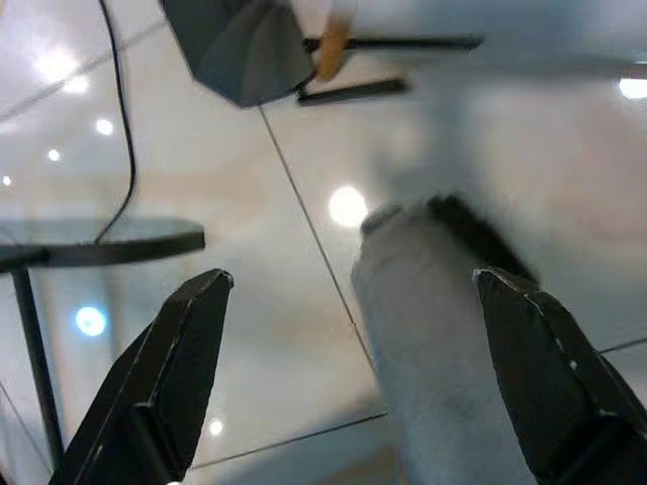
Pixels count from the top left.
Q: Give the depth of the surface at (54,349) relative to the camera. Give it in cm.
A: 66.4 cm.
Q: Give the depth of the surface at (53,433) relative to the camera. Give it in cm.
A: 59.2 cm.
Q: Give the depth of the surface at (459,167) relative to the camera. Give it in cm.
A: 52.4 cm.
